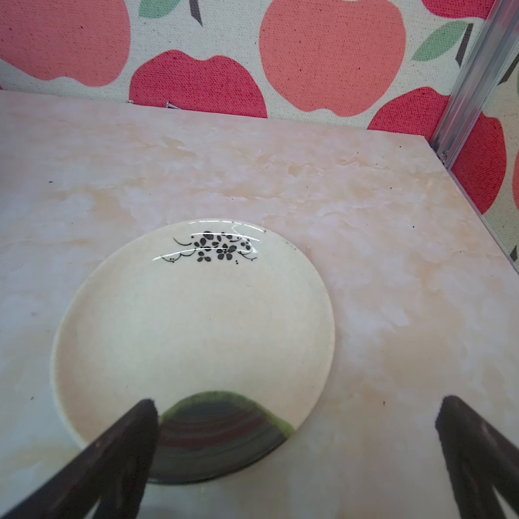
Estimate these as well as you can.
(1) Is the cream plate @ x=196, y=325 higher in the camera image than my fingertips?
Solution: yes
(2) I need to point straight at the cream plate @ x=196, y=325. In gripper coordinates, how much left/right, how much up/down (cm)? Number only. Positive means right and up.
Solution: -6.2, -3.6
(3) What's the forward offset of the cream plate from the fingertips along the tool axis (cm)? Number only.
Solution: 8.3
